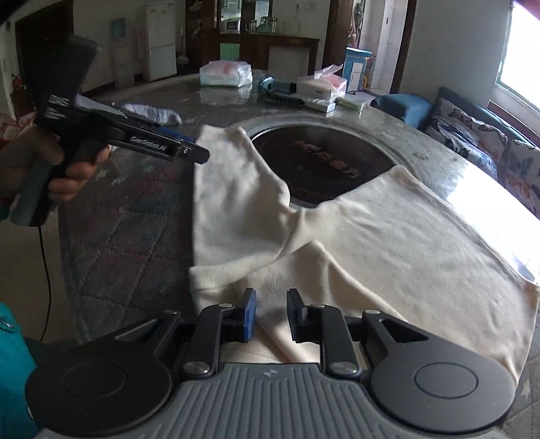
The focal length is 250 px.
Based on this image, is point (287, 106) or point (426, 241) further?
point (287, 106)

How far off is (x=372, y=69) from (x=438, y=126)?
235.6 centimetres

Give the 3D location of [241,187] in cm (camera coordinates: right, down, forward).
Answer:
(-3.3, -5.0, 26.4)

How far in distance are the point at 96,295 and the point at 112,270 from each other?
1.07 inches

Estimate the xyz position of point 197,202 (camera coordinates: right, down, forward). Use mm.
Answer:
(-75, -33, 244)

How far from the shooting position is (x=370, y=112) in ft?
1.704

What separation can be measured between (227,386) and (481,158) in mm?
1744

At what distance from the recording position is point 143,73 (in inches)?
121.58

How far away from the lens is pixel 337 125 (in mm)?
427

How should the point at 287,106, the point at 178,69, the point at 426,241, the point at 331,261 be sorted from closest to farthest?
1. the point at 331,261
2. the point at 426,241
3. the point at 287,106
4. the point at 178,69

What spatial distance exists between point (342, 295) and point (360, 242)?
0.071 meters

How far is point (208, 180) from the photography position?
0.886 ft

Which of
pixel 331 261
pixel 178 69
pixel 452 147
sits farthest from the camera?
pixel 178 69

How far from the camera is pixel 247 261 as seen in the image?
0.627 ft

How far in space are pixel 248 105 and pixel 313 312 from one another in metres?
0.479

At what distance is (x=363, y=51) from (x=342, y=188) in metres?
3.277

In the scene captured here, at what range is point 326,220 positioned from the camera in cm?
23.2

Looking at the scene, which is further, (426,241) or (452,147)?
(452,147)

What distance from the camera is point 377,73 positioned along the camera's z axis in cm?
294.2

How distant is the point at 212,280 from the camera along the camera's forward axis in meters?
0.177

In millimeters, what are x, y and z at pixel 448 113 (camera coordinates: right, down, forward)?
(1208, -834, 1247)

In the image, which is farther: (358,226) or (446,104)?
(446,104)

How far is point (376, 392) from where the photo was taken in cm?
4.7
